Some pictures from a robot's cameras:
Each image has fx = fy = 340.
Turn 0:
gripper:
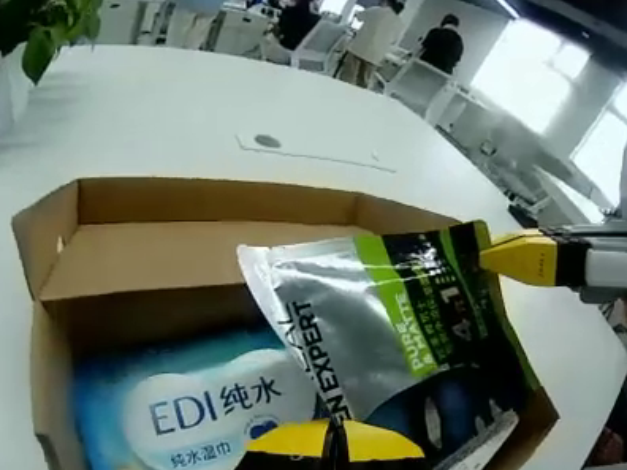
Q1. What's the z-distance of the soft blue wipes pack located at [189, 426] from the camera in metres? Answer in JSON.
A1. {"answer_m": 0.14}

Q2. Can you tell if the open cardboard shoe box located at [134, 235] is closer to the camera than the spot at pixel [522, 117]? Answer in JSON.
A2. {"answer": true}

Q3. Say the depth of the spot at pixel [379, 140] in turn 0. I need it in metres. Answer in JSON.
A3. {"answer_m": 0.71}

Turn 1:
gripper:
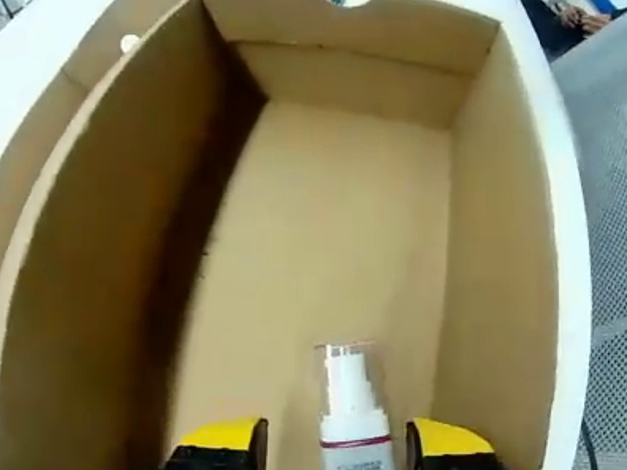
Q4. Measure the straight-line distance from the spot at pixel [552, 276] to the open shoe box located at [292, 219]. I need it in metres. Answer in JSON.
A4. {"answer_m": 0.13}

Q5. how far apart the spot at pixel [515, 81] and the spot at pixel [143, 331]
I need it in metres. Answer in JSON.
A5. {"answer_m": 0.20}

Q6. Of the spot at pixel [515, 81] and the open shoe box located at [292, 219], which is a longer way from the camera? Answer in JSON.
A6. {"answer": "open shoe box located at [292, 219]"}

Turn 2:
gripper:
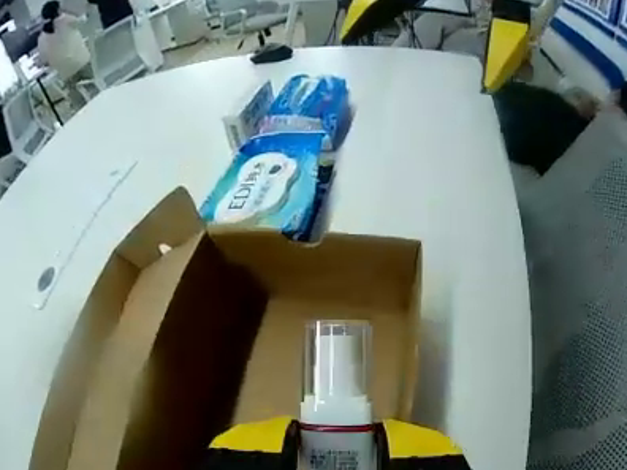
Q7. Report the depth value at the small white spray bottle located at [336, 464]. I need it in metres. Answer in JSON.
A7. {"answer_m": 0.09}

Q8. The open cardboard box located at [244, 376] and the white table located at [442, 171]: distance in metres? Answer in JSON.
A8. {"answer_m": 0.31}

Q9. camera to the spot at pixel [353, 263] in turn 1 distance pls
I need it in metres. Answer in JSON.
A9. {"answer_m": 0.16}

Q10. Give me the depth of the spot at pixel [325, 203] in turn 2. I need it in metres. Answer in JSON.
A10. {"answer_m": 0.36}

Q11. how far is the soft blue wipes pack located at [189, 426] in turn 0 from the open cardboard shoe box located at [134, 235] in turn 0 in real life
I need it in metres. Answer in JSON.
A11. {"answer_m": 0.15}

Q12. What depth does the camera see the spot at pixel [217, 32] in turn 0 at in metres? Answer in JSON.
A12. {"answer_m": 2.42}

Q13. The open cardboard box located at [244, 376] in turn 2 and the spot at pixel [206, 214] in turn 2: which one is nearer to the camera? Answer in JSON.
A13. {"answer": "open cardboard box located at [244, 376] in turn 2"}

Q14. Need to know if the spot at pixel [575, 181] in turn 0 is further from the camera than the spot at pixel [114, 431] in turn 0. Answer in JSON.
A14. {"answer": true}

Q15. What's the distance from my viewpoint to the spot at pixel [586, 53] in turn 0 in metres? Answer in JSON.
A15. {"answer_m": 2.91}

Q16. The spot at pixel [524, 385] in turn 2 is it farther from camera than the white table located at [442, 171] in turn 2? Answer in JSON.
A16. {"answer": false}

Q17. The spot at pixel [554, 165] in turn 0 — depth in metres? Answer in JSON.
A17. {"answer_m": 3.51}

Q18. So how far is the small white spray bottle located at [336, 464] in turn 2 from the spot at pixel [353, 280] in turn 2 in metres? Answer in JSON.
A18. {"answer_m": 0.16}

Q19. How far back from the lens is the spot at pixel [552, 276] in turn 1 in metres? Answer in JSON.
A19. {"answer_m": 0.07}

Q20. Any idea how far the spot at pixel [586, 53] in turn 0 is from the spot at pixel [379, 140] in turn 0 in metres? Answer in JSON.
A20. {"answer_m": 4.82}

